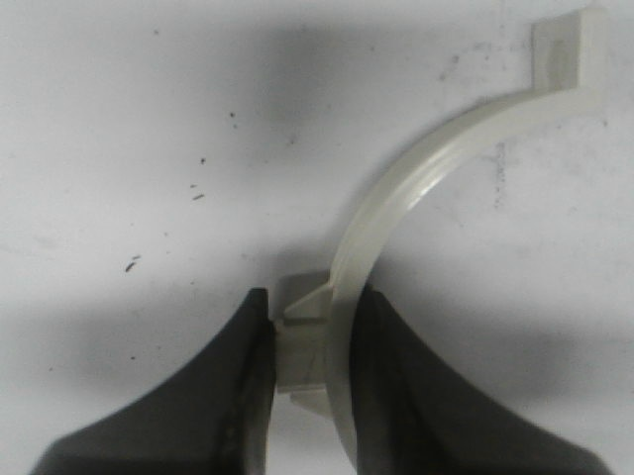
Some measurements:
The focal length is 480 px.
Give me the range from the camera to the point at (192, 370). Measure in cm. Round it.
around 8 cm
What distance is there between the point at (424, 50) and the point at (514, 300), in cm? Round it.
around 7 cm
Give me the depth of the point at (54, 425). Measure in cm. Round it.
around 14 cm
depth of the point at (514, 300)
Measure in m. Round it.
around 0.13 m
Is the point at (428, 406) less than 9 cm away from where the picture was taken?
yes
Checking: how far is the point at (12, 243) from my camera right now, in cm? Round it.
around 13 cm
